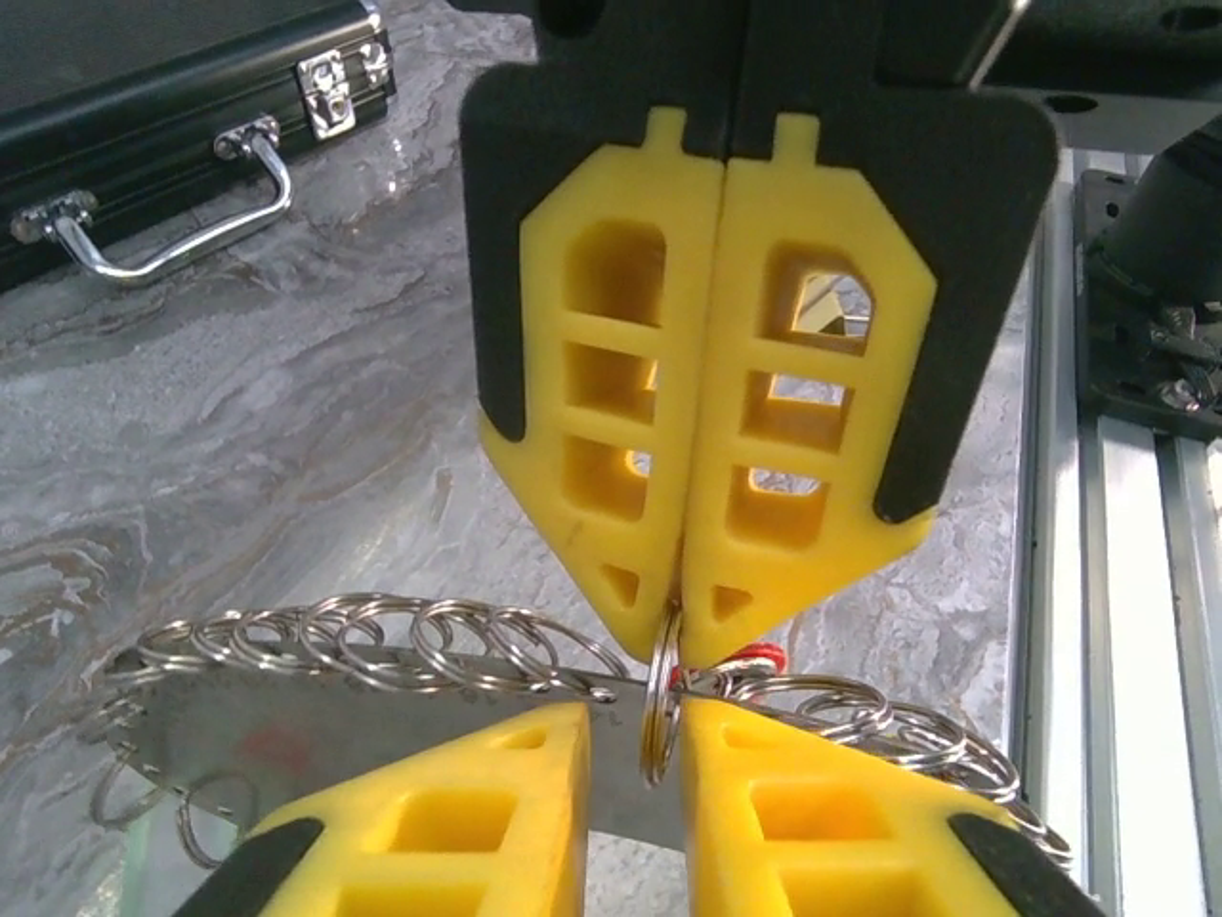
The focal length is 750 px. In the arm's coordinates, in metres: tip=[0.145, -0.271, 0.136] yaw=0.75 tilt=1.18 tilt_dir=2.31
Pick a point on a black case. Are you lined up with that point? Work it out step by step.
Black case: pixel (121, 90)
Where the gripper would land if lowered vertically: (629, 762)
Offset right in the picture ≈ -0.221 m
Offset up in the picture ≈ 0.301 m
Picture right, in the arm's axes = (cos(yaw), sin(yaw)) = (cos(0.75), sin(0.75)) = (0.732, 0.682)
Picture up, in the arm's axes = (-sin(yaw), cos(yaw)) = (-0.682, 0.732)
Move = offset right · picture right + offset up · picture up = -0.221 · (0.732, 0.682) + 0.301 · (-0.682, 0.732) = (-0.367, 0.070) m
New position = tip + move = (0.145, -0.271) + (-0.367, 0.070) = (-0.222, -0.201) m
Distance to move = √((-0.367)² + 0.070²) = 0.374 m
Lined up (within 0.02 m)? 0.374 ≥ 0.02, so no
